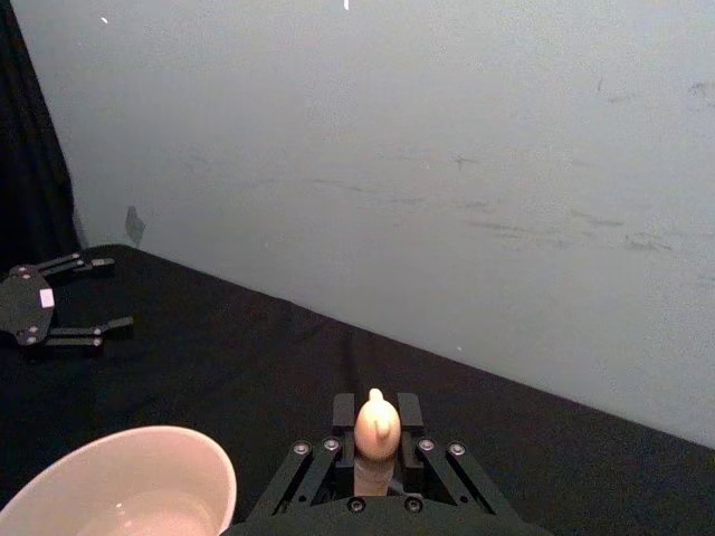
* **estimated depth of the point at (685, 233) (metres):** 0.335
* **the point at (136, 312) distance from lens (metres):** 0.594
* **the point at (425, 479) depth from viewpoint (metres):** 0.132
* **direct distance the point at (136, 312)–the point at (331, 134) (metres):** 0.357
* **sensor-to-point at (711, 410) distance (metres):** 0.368
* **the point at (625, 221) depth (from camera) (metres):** 0.355
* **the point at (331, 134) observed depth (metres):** 0.486
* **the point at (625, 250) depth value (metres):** 0.363
